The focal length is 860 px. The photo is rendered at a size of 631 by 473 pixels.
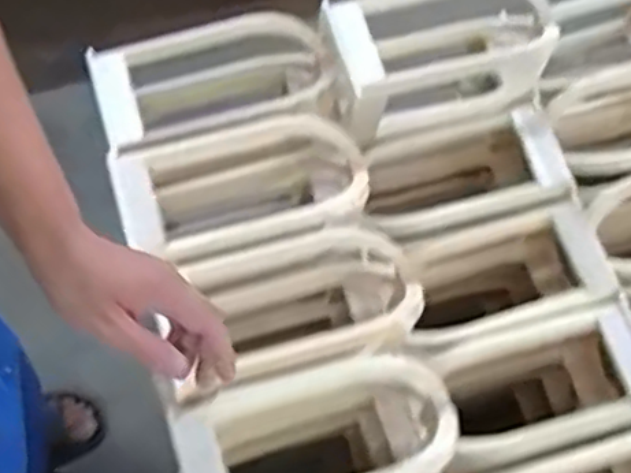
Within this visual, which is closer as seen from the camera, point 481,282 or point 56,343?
point 481,282

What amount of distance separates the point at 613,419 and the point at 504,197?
0.265 meters

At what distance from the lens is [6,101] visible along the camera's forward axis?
21.79 inches

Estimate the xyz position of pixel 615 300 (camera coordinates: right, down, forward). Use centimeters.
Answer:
(31.5, 6.7, 93.7)

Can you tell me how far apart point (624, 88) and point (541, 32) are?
196 millimetres

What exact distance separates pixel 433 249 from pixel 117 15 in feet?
2.991

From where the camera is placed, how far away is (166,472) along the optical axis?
4.321 ft

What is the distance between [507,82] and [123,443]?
796 mm

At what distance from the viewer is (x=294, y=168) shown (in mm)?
956

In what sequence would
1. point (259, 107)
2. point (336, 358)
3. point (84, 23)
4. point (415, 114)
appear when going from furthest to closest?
point (84, 23) > point (415, 114) > point (259, 107) > point (336, 358)

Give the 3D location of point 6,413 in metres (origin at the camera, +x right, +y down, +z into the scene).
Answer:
(-0.276, 0.158, 0.746)

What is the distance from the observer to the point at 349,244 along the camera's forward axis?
87.7cm

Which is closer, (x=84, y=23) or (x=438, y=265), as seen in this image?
(x=438, y=265)

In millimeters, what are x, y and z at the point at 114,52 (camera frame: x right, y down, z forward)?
(-204, -188, 859)

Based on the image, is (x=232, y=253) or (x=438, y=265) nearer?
(x=232, y=253)

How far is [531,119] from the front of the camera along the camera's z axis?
39.56 inches

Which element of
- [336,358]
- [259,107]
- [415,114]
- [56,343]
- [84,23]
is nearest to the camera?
[336,358]

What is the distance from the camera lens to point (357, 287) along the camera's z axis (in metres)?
0.920

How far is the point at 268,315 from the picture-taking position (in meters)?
1.018

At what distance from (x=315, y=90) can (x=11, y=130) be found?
398mm

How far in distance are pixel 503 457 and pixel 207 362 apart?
0.415 metres

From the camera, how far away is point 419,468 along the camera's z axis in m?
0.778

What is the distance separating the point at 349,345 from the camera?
0.808m
